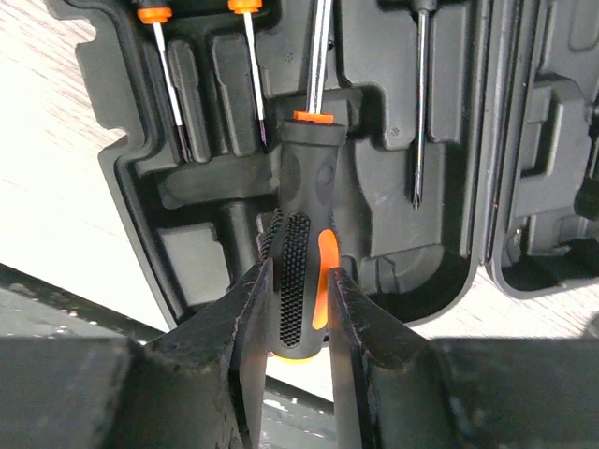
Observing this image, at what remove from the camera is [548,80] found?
17.8 centimetres

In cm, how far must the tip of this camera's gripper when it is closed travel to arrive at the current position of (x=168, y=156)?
6.7

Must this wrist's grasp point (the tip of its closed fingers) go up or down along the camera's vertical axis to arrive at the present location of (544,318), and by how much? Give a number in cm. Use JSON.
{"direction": "down", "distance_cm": 4.5}

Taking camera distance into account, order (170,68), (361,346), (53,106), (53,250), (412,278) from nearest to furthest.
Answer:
(361,346) < (170,68) < (53,106) < (53,250) < (412,278)

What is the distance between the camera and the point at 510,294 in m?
0.210

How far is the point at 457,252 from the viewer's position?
19.1 centimetres

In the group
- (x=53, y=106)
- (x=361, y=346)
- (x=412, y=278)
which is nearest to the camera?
(x=361, y=346)

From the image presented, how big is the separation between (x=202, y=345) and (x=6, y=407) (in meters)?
0.044

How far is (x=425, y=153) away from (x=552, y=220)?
0.091 meters

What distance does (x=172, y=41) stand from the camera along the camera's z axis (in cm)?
13.5

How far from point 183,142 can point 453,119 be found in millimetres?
110

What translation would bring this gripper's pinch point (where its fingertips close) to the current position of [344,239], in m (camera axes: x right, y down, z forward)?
(0.020, -0.011, 0.027)

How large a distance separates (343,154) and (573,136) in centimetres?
11.1

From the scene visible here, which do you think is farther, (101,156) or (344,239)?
(344,239)

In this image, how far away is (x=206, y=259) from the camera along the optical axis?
7.00 inches

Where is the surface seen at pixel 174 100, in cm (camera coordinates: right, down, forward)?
(-4.4, -4.4, 14.4)

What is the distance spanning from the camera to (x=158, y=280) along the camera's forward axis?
0.583ft

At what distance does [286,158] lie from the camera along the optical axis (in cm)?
13.6

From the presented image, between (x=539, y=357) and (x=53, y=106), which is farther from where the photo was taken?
(x=53, y=106)

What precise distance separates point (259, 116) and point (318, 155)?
0.104ft

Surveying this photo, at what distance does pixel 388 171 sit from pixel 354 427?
118 mm

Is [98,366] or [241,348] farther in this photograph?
[241,348]

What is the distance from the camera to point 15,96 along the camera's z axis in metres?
0.155

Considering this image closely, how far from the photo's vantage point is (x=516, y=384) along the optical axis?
0.032 meters

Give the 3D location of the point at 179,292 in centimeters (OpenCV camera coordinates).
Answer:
(-5.4, 3.1, 18.5)

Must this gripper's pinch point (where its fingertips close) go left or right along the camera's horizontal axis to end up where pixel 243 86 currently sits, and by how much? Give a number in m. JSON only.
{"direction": "left", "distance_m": 0.020}

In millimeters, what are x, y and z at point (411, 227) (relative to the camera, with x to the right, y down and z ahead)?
(51, 1, 182)
